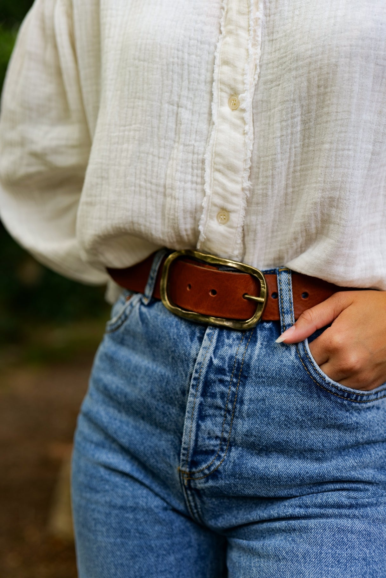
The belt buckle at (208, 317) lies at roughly 0.627 m from the camera.
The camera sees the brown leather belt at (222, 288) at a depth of 0.625 m.
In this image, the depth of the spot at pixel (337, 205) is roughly 0.598 m.
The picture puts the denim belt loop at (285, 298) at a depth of 0.617 m.
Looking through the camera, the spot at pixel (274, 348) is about 0.609 m away.
